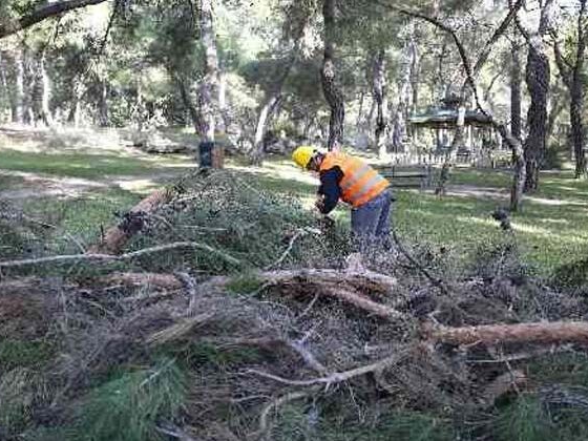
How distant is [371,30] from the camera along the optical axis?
17.7m

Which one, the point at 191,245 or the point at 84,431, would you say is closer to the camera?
the point at 84,431

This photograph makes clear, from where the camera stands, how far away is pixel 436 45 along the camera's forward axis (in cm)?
4704

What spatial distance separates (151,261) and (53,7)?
1080 centimetres

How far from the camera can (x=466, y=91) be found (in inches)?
739

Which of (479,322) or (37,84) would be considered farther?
(37,84)

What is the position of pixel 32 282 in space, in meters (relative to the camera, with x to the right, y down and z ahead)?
(-1.35, 0.32, 3.65)

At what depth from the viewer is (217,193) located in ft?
18.5

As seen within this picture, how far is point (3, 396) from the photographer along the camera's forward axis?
298 cm

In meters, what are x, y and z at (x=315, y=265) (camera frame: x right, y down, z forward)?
(0.13, 0.27, 4.43)

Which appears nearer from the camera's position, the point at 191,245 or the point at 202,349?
the point at 202,349

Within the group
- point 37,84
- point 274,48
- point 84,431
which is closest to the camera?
point 84,431

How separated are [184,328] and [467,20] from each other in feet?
76.9

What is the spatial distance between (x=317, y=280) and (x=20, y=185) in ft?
44.6

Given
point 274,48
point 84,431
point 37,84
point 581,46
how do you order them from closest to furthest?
point 84,431
point 581,46
point 274,48
point 37,84

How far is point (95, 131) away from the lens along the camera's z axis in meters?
36.6

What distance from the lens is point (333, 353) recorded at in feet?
10.9

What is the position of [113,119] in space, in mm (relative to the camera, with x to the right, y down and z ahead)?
(-13474, -7586, 53342)

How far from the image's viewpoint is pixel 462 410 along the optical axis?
3.04 m

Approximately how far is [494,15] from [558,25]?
10.1m

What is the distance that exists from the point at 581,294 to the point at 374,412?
2254 mm

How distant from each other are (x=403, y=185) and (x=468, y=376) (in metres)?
16.9

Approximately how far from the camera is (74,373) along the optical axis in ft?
9.87
